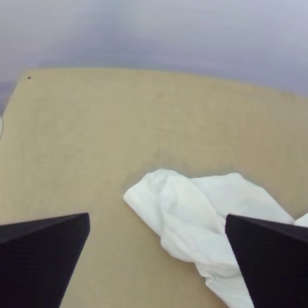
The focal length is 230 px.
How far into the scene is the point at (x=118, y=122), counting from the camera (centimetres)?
38.3
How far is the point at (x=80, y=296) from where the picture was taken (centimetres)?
25.3
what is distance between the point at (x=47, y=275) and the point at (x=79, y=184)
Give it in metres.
0.272
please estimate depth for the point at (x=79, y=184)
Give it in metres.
0.328
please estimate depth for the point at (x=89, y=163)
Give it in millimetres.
344
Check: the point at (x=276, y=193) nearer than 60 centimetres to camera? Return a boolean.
true
